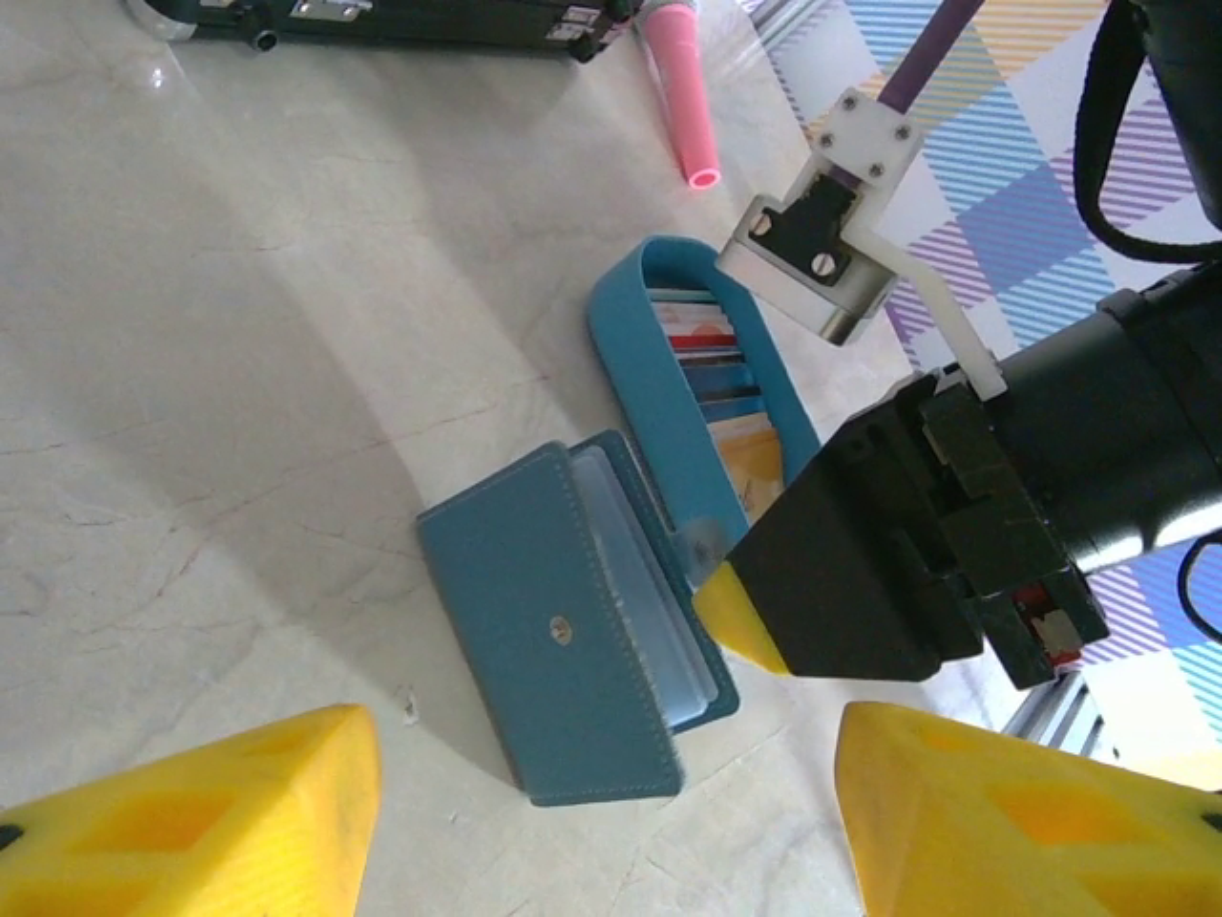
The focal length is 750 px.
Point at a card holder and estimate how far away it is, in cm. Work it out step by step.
Pixel: (516, 549)
Edge pixels: (513, 465), (652, 796)
Span in the image = sqrt((652 - 513)**2 + (796 - 465)**2) = 359 px
Real span ~ 10.2 cm
Depth = focal length * real span / span in the image = 750 * 10.2 / 359 = 21.3 cm
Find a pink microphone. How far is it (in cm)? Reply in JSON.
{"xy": [694, 144], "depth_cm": 51.5}
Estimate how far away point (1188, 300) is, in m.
0.160
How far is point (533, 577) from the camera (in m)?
0.221
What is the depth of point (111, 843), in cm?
6.5
